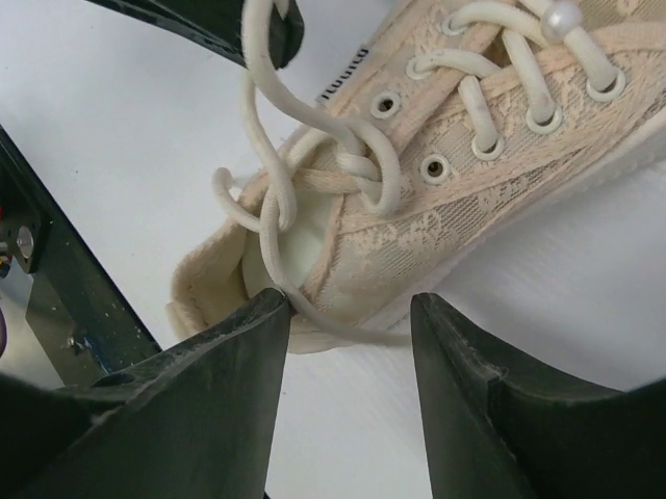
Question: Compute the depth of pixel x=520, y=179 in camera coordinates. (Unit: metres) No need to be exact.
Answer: 0.12 m

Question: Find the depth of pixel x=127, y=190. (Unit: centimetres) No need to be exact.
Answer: 33 cm

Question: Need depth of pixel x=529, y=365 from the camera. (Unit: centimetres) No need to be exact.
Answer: 9 cm

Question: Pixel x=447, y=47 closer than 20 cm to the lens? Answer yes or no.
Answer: Yes

